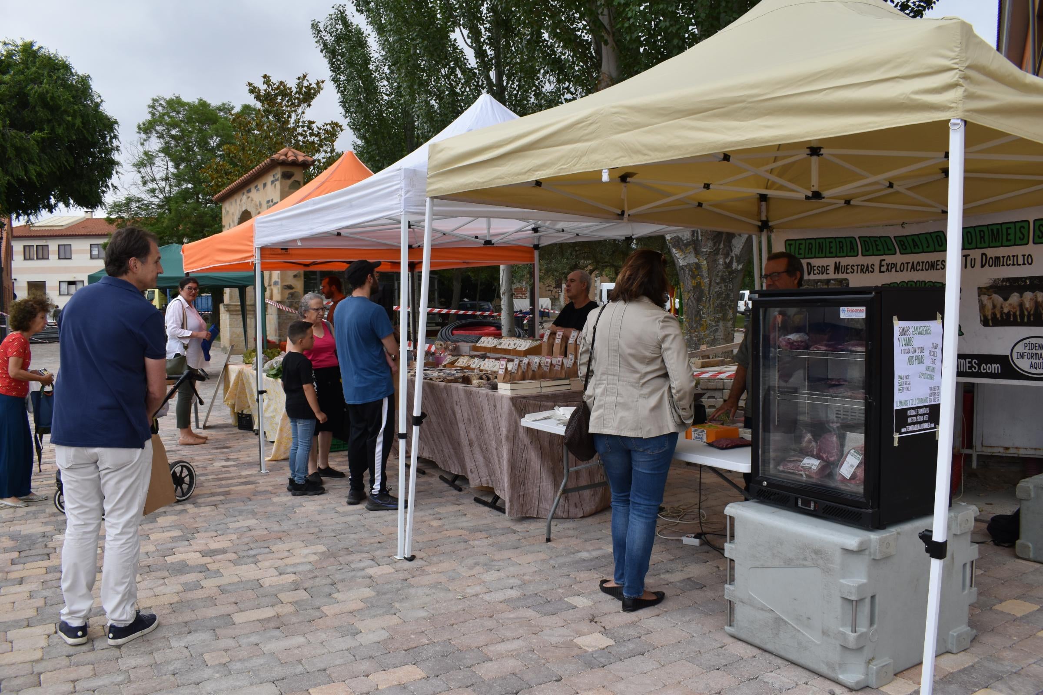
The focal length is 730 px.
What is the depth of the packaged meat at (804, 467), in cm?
313.5
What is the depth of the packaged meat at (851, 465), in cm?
295.7
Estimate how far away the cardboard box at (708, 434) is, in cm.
379.5
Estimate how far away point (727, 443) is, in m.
3.74
